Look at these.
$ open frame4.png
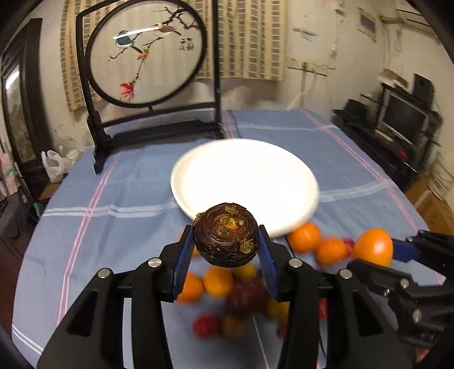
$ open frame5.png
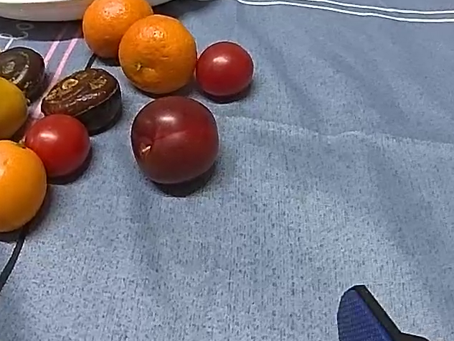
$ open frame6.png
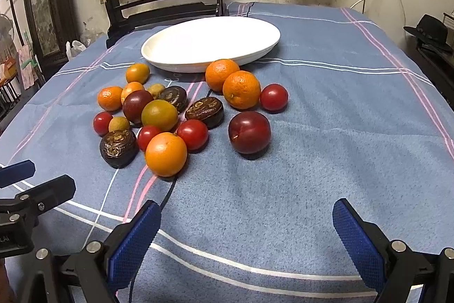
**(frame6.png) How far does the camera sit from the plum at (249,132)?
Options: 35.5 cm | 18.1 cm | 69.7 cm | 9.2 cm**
18.1 cm

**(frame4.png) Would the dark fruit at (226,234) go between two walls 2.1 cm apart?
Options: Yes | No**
No

